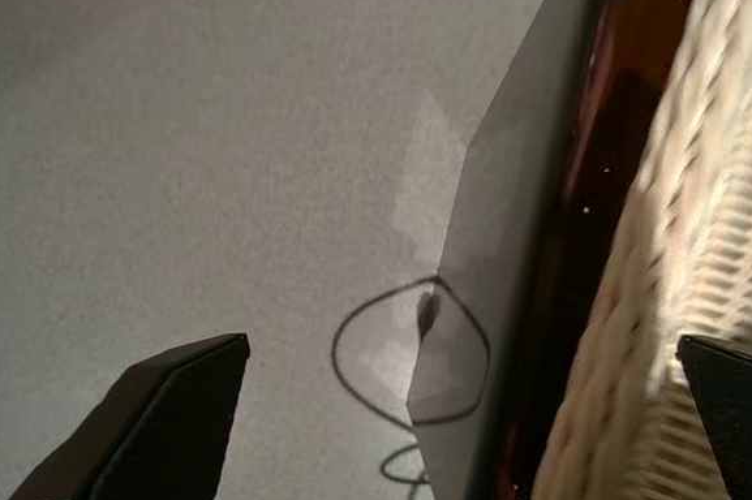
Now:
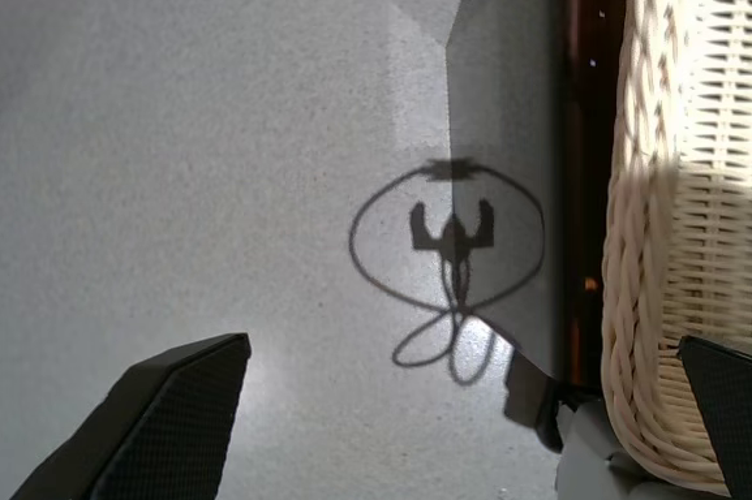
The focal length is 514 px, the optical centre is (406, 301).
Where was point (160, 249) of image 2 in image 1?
[119, 256]
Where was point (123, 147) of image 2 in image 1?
[121, 146]
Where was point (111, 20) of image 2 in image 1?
[157, 29]
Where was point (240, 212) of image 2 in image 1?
[212, 245]
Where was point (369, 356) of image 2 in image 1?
[294, 435]
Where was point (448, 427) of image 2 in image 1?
out of view
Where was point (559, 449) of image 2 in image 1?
out of view
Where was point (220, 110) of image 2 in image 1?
[229, 140]
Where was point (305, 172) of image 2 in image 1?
[291, 225]
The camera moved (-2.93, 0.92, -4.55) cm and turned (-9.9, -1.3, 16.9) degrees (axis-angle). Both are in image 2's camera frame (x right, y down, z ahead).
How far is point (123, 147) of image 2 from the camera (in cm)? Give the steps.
In image 1: (121, 146)
Lens distortion: small
Without the rotation = (121, 146) rotated by (9.9, 1.3, -16.9) degrees = (74, 142)
Disparity in x = 74 - 123 = -49 px
Pixels from centre = 74 - 406 = -332 px
Depth = (focal length * move right - pixels from centre * move ahead) / disparity = (514 * (-2.93) - (-332) * (-4.55)) / (-49) = (-1506.02 - 1510.6) / (-49) = -3016.62 / (-49) = 61.6 cm
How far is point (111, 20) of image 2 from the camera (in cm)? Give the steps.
In image 1: (157, 29)
Lens distortion: small
Without the rotation = (157, 29) rotated by (9.9, 1.3, -16.9) degrees = (59, 4)
Disparity in x = 59 - 111 = -52 px
Pixels from centre = 59 - 406 = -347 px
Depth = (focal length * move right - pixels from centre * move ahead) / disparity = (514 * (-2.93) - (-347) * (-4.55)) / (-52) = (-1506.02 - 1578.85) / (-52) = -3084.87 / (-52) = 59.3 cm
